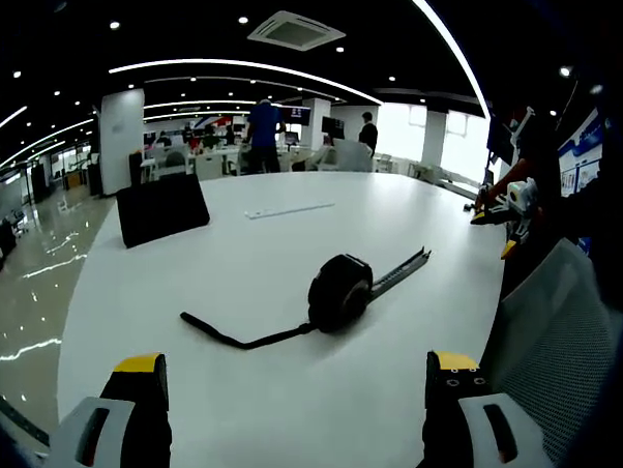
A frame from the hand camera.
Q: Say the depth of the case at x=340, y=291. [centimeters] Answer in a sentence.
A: Relative to the camera, the case at x=340, y=291 sits at a depth of 23.2 centimeters.
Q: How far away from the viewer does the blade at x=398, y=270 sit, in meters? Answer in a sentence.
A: From the viewpoint of this photo, the blade at x=398, y=270 is 0.394 meters away.
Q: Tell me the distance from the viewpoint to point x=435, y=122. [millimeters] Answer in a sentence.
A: The depth of point x=435, y=122 is 4608 millimeters.
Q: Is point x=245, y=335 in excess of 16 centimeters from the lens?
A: Yes
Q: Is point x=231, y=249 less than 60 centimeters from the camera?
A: Yes
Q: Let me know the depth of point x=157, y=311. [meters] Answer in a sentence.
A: Point x=157, y=311 appears at a camera distance of 0.242 meters.
